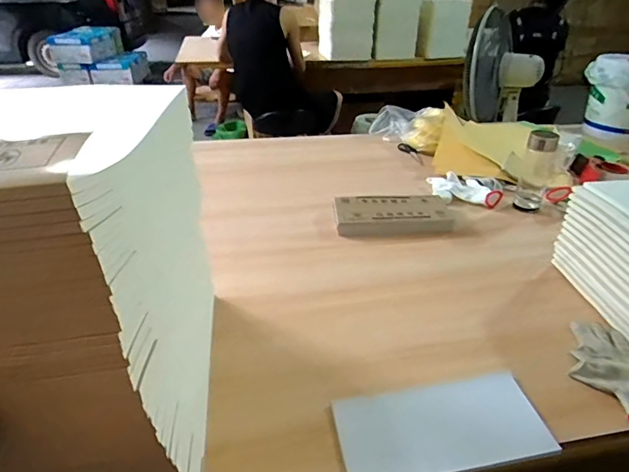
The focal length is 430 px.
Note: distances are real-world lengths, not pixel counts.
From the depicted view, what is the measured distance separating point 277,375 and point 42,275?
40.5 centimetres

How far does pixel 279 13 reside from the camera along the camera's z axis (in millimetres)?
2284

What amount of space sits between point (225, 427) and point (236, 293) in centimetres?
27.0

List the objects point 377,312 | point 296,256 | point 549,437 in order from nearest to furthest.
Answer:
1. point 549,437
2. point 377,312
3. point 296,256

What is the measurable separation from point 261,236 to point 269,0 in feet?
6.018

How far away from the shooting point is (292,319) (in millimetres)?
721

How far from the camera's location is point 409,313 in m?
0.754

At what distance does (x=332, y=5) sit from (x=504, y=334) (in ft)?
8.190

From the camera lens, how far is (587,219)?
735mm

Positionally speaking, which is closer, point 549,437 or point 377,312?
point 549,437

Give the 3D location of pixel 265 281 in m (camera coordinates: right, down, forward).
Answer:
(-0.090, 0.085, 0.822)

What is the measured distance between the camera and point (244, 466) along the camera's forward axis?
0.519 meters

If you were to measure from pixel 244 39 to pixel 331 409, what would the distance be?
2201 millimetres

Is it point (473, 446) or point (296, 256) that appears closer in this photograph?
point (473, 446)

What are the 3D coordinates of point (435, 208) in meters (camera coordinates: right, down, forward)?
(0.280, -0.064, 0.986)

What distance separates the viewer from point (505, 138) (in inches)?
50.40

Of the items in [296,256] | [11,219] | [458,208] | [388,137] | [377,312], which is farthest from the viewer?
[388,137]

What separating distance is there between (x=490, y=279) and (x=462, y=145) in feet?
1.774

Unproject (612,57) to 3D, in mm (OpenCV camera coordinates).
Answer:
(1027, -614, 1430)

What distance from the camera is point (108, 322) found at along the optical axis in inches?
12.14

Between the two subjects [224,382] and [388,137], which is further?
[388,137]

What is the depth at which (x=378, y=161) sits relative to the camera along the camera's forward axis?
1298 mm

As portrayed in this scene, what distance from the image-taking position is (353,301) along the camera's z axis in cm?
75.2
